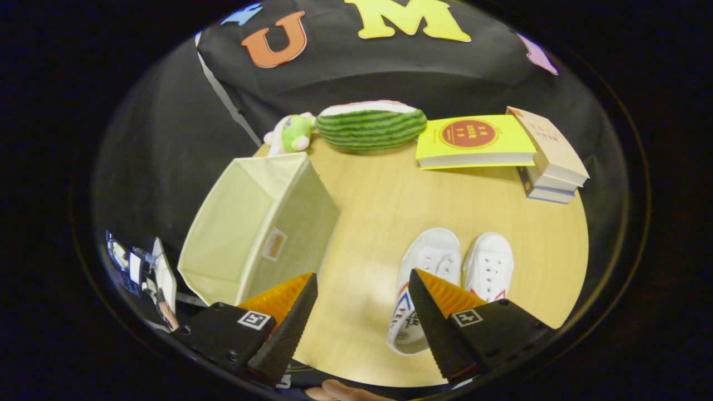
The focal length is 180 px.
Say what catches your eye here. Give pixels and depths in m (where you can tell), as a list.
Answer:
- green plush toy (292, 132): 0.470 m
- round wooden table (390, 223): 0.321 m
- box (258, 228)
- yellow book (473, 142): 0.303 m
- watermelon cushion (370, 124): 0.355 m

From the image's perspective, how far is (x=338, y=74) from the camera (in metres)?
0.477

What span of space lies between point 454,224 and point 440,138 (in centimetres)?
22.1

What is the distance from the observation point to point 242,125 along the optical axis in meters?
0.769

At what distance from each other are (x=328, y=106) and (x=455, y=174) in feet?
1.871

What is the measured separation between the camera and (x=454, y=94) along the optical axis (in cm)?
42.4

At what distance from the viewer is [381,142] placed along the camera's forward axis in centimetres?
38.4

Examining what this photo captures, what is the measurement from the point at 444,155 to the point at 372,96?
0.406 m

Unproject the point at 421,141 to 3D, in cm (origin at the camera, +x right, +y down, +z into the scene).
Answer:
(14.1, -16.3, 38.0)

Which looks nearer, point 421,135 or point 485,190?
point 485,190

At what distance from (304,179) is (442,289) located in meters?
0.222

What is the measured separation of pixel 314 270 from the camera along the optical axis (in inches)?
11.17

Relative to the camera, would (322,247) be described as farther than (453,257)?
Yes

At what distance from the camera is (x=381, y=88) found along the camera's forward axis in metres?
0.494

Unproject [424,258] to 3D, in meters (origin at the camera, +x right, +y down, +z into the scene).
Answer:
(0.095, 0.099, 0.250)

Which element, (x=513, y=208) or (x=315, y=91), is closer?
(x=513, y=208)

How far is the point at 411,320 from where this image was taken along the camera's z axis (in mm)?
173

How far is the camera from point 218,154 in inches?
28.28
